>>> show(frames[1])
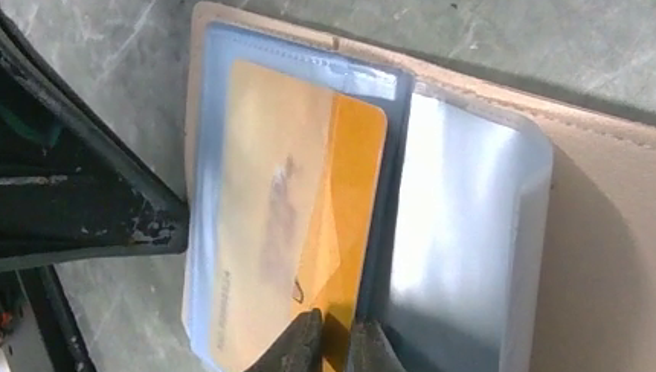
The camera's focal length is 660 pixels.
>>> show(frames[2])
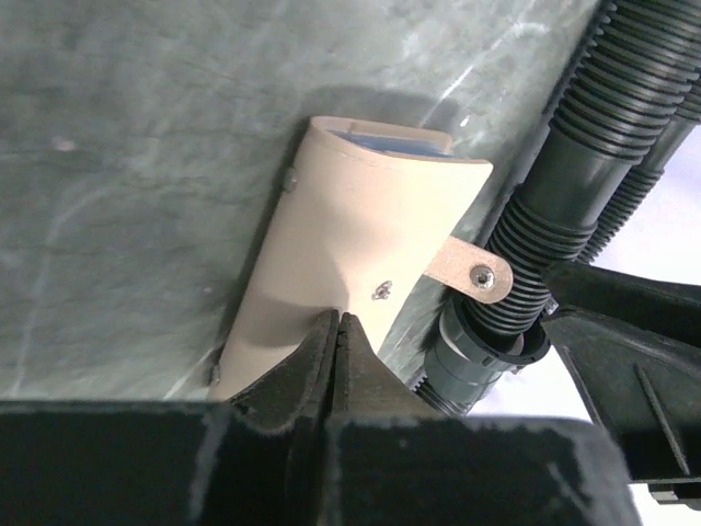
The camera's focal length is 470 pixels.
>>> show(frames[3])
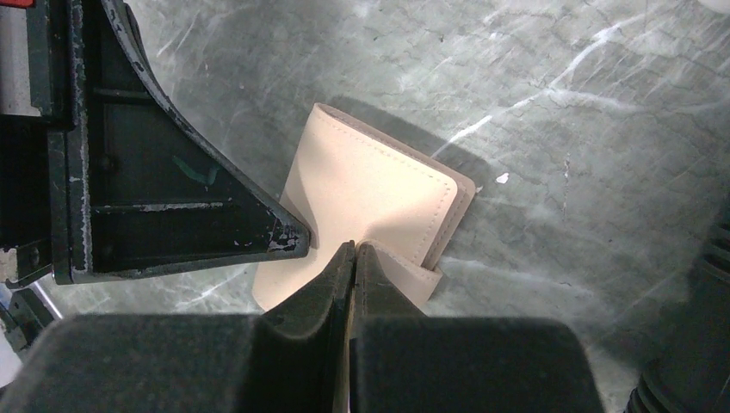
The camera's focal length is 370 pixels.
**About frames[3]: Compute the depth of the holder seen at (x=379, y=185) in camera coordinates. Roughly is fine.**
The holder seen at (x=379, y=185) sits 0.15 m from the camera.

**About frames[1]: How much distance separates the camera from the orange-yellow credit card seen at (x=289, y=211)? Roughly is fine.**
By my estimate, the orange-yellow credit card seen at (x=289, y=211) is 0.16 m from the camera.

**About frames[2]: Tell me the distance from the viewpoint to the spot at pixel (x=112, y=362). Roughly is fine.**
Seen from the camera, the spot at pixel (x=112, y=362) lies at a depth of 0.12 m.

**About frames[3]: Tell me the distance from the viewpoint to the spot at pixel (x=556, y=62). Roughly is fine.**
By my estimate, the spot at pixel (x=556, y=62) is 0.13 m from the camera.

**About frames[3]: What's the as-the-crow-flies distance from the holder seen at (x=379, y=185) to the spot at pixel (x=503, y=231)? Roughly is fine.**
The direct distance between the holder seen at (x=379, y=185) and the spot at pixel (x=503, y=231) works out to 0.05 m.

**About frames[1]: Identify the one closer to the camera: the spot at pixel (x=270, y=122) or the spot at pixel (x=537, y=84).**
Of the spot at pixel (x=270, y=122) and the spot at pixel (x=537, y=84), the camera is closer to the spot at pixel (x=537, y=84).

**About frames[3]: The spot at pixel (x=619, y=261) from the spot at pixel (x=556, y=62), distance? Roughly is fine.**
The Euclidean distance from the spot at pixel (x=619, y=261) to the spot at pixel (x=556, y=62) measures 0.08 m.

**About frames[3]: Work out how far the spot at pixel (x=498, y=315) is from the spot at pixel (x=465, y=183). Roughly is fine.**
The Euclidean distance from the spot at pixel (x=498, y=315) to the spot at pixel (x=465, y=183) measures 0.06 m.

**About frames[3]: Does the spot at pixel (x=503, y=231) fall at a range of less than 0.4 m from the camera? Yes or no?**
Yes.

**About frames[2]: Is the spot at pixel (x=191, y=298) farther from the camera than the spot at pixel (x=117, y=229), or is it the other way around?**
Of the spot at pixel (x=191, y=298) and the spot at pixel (x=117, y=229), the one farther from the camera is the spot at pixel (x=191, y=298).

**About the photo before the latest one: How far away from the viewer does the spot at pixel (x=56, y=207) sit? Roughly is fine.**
Relative to the camera, the spot at pixel (x=56, y=207) sits at a depth of 0.09 m.

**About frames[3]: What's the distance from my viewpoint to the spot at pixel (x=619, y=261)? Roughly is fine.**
The spot at pixel (x=619, y=261) appears at a camera distance of 0.13 m.

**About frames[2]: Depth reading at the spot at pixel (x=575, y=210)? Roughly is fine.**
The distance from the camera to the spot at pixel (x=575, y=210) is 0.23 m.

